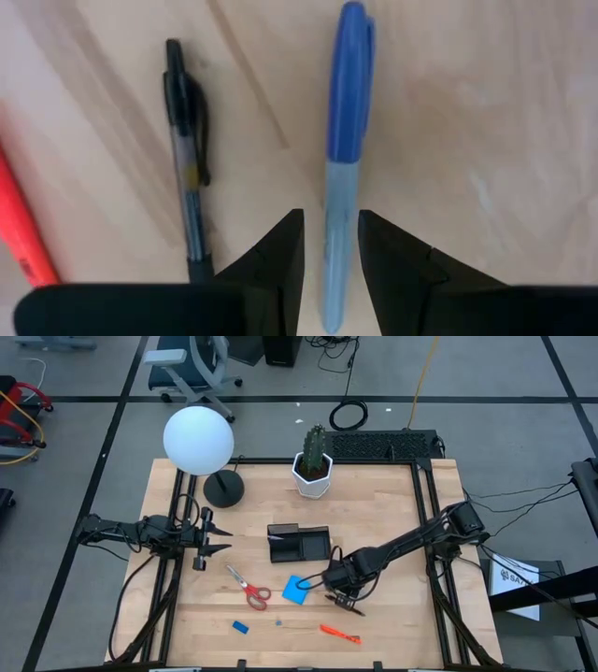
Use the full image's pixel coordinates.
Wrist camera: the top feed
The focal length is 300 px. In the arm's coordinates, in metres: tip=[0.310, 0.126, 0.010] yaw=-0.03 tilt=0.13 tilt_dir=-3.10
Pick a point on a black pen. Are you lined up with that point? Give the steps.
Black pen: pixel (187, 168)
Where the gripper would land: (330, 209)
Error right in the image ≈ -0.058 m
Error up in the image ≈ 0.013 m
Image right, in the arm's axes = (cos(yaw), sin(yaw)) = (cos(-0.03), sin(-0.03)) = (1.000, -0.030)
Image up, in the arm's axes = (-sin(yaw), cos(yaw)) = (0.030, 1.000)
Move = error right · image right + error up · image up = -0.058 · (1.000, -0.030) + 0.013 · (0.030, 1.000) = (-0.058, 0.015) m
Goal = tip + move = (0.310, 0.126) + (-0.058, 0.015) = (0.252, 0.141) m
Distance to move = √((-0.058)² + 0.015²) = 0.060 m
Lined up (within 0.02 m)? 0.060 ≥ 0.02, so no
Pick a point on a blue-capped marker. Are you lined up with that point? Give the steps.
Blue-capped marker: pixel (343, 140)
Where the gripper would land: (330, 209)
Error right in the image ≈ 0.003 m
Error up in the image ≈ 0.028 m
Image right, in the arm's axes = (cos(yaw), sin(yaw)) = (cos(-0.03), sin(-0.03)) = (1.000, -0.030)
Image up, in the arm's axes = (-sin(yaw), cos(yaw)) = (0.030, 1.000)
Move = error right · image right + error up · image up = 0.003 · (1.000, -0.030) + 0.028 · (0.030, 1.000) = (0.004, 0.028) m
Goal = tip + move = (0.310, 0.126) + (0.004, 0.028) = (0.314, 0.154) m
Distance to move = √(0.004² + 0.028²) = 0.028 m
Lined up (within 0.02 m)? 0.028 ≥ 0.02, so no
